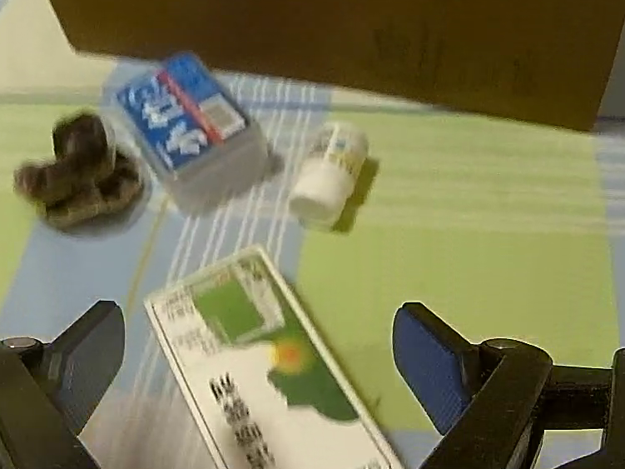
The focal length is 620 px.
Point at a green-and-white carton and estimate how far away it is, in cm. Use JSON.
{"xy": [269, 363], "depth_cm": 22.3}
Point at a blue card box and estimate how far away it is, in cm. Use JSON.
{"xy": [186, 122], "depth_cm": 31.4}
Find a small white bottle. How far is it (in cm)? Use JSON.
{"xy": [328, 176], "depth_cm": 28.5}
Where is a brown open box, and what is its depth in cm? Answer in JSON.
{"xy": [344, 13], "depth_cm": 30.8}
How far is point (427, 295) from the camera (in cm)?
26.4
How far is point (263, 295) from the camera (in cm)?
24.3
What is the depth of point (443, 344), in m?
0.10
